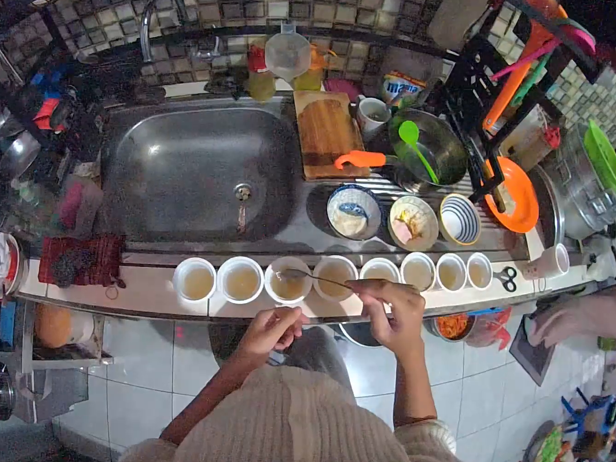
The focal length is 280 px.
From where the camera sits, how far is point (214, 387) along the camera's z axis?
327 mm

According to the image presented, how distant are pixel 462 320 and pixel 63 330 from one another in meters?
1.91

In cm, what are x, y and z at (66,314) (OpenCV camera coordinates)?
(-100.6, 35.9, 83.3)

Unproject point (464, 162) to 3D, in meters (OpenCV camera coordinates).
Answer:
(0.387, -0.164, 0.598)

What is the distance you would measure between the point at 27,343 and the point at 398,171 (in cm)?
123.8

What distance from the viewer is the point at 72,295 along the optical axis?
0.46 metres

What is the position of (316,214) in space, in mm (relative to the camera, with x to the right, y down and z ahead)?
(18, -34, 571)

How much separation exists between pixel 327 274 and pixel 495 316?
1372 mm

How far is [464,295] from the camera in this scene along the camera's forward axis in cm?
45.7

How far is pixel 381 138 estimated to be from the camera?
0.62 meters

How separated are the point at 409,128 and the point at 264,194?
1.311ft

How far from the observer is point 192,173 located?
0.70m

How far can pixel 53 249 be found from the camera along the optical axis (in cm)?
42.0

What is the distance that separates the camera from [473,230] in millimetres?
551

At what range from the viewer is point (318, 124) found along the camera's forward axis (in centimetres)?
58.0

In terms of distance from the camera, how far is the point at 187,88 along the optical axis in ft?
2.08
